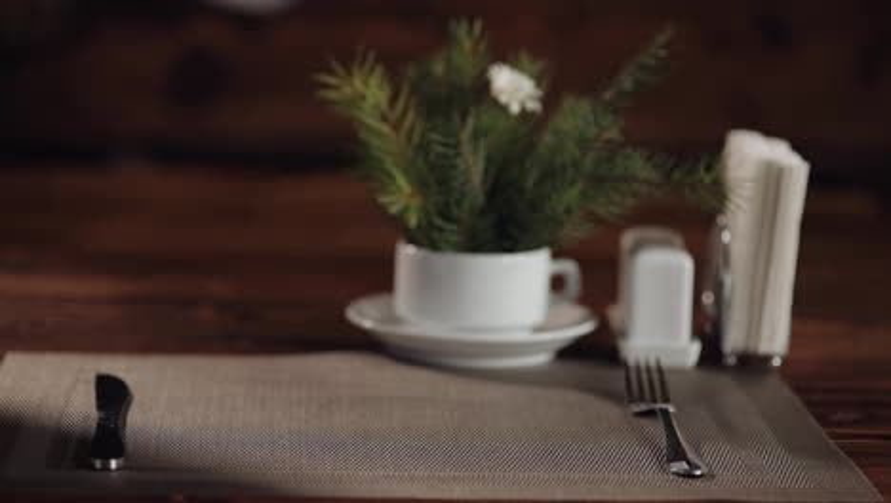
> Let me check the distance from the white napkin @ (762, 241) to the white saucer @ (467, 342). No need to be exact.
0.2m
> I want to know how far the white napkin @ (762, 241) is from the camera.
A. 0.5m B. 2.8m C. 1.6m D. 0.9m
C. 1.6m
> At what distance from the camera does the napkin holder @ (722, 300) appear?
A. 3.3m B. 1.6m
B. 1.6m
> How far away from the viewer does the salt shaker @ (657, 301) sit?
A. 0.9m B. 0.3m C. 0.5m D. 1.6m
D. 1.6m
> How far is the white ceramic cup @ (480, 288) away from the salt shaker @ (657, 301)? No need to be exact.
0.1m
